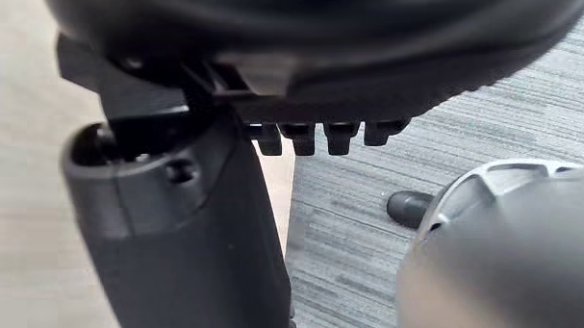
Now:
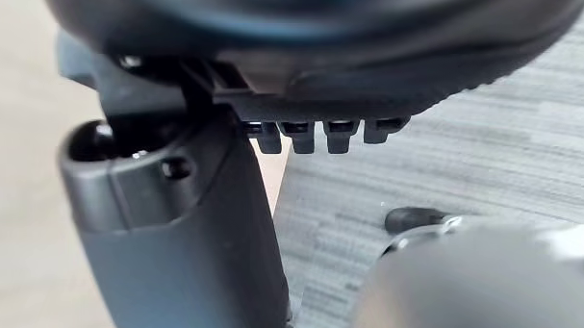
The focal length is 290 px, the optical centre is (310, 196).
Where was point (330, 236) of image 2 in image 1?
[324, 223]
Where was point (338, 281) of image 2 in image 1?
[329, 272]
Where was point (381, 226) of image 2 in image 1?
[380, 216]
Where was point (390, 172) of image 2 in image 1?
[393, 161]
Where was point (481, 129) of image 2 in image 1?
[488, 126]
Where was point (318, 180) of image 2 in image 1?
[317, 163]
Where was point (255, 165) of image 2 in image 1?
on the gripper
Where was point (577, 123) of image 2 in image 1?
[579, 129]
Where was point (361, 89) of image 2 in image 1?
on the gripper
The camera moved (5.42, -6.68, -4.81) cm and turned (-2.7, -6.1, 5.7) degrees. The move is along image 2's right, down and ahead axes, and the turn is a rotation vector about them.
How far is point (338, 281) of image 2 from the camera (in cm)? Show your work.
Same point in image 1: (329, 272)
Lens distortion: small
With the camera's turn undone = (329, 272) rotated by (2.7, 6.1, -5.7) degrees = (367, 255)
Shift in x = 367 - 338 = 29 px
Pixels from centre = 367 - 310 = 57 px
Depth = (focal length × move right - pixels from centre × move ahead) / shift = (290 × 5.42 - 57 × (-4.81)) / 29 = (1571.8 - (-274.17)) / 29 = 1845.97 / 29 = 63.7 cm
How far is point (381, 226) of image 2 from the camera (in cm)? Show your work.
Same point in image 1: (380, 216)
Lens distortion: small
With the camera's turn undone = (380, 216) rotated by (2.7, 6.1, -5.7) degrees = (415, 194)
Shift in x = 415 - 381 = 34 px
Pixels from centre = 415 - 310 = 105 px
Depth = (focal length × move right - pixels from centre × move ahead) / shift = (290 × 5.42 - 105 × (-4.81)) / 34 = (1571.8 - (-505.05)) / 34 = 2076.85 / 34 = 61.1 cm
